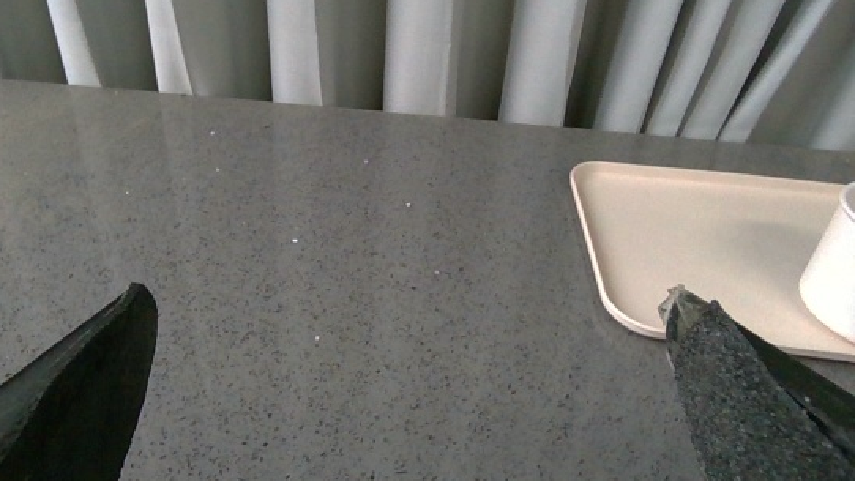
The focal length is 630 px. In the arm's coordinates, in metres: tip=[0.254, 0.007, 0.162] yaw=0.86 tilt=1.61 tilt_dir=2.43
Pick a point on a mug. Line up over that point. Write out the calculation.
Mug: at (835, 270)
Where the gripper would land: below the image
Offset right in the image ~ 0.308 m
Offset up in the image ~ 0.245 m
Image right, in the arm's axes = (cos(yaw), sin(yaw)) = (cos(0.86), sin(0.86)) = (0.652, 0.758)
Image up, in the arm's axes = (-sin(yaw), cos(yaw)) = (-0.758, 0.652)
Move = offset right * image right + offset up * image up = 0.308 * (0.652, 0.758) + 0.245 * (-0.758, 0.652) = (0.015, 0.393) m
Goal = tip + move = (0.254, 0.007) + (0.015, 0.393) = (0.269, 0.400) m
Distance to move = sqrt(0.015**2 + 0.393**2) = 0.393 m
Lined up to begin with (within 0.02 m)? 0.393 >= 0.02, so no
